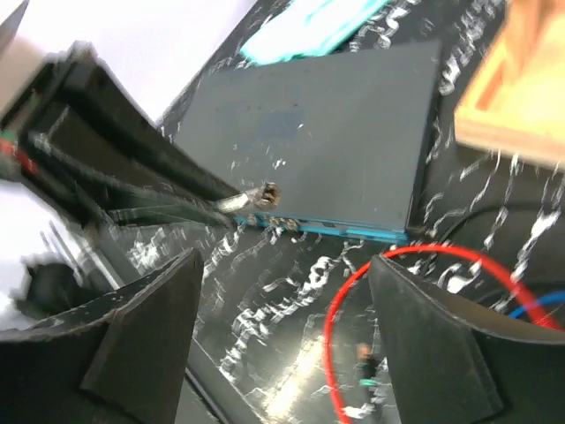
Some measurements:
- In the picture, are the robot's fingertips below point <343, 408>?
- no
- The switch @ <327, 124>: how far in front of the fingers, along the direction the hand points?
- ~335 millimeters
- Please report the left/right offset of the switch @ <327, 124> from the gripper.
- right by 62 millimeters
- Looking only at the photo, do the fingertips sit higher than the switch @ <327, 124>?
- no
